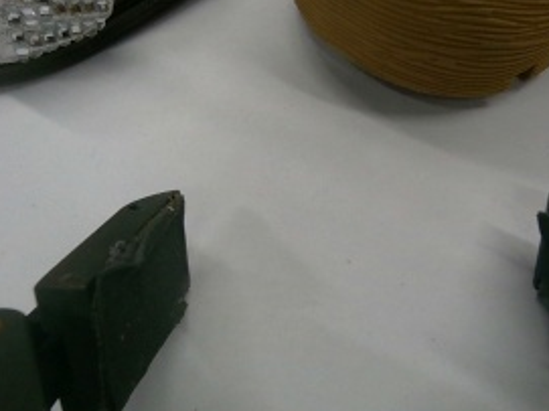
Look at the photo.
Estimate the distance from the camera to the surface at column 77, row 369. ~65 mm.
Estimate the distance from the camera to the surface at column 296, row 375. ~95 mm.
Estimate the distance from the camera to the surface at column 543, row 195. ~107 mm.
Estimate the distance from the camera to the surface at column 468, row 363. ~91 mm.
